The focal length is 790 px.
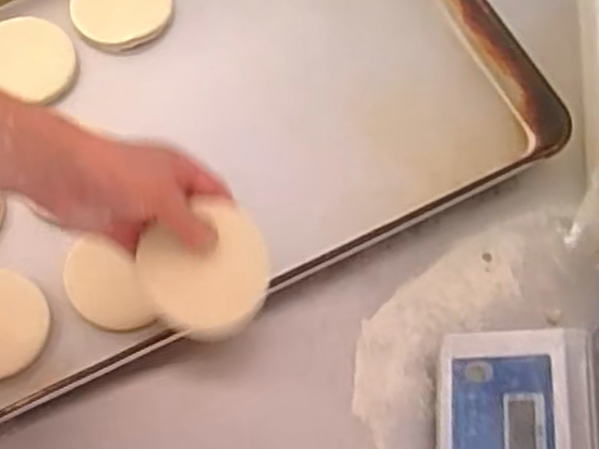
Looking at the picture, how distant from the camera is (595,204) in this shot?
658 mm

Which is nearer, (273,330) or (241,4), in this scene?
(273,330)

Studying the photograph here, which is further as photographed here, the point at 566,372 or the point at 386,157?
the point at 386,157

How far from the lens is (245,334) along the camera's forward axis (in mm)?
686

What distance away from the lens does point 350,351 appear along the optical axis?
66.5 centimetres

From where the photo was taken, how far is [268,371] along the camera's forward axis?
663 mm

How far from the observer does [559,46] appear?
810 mm

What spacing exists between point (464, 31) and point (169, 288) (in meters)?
0.385

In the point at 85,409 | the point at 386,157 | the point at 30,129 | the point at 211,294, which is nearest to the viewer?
the point at 30,129

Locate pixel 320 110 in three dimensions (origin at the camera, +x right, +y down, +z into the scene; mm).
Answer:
(19, -107, 751)

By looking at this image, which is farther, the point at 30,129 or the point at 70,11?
the point at 70,11

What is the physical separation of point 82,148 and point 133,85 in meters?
0.263

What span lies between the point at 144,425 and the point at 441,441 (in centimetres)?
23.4

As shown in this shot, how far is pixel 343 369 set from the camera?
0.658 metres

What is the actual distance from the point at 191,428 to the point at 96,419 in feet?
0.268

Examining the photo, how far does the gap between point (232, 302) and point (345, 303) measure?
0.487 ft

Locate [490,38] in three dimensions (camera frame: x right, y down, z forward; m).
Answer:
(0.176, -0.174, 0.757)

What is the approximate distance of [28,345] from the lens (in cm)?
63.1

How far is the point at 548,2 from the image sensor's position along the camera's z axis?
81.8 cm

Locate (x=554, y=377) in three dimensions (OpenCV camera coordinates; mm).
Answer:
(179, 108, 586)

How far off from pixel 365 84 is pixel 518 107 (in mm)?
139

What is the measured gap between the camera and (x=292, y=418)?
2.108ft

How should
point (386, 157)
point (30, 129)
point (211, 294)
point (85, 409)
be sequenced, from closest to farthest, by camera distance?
point (30, 129), point (211, 294), point (85, 409), point (386, 157)
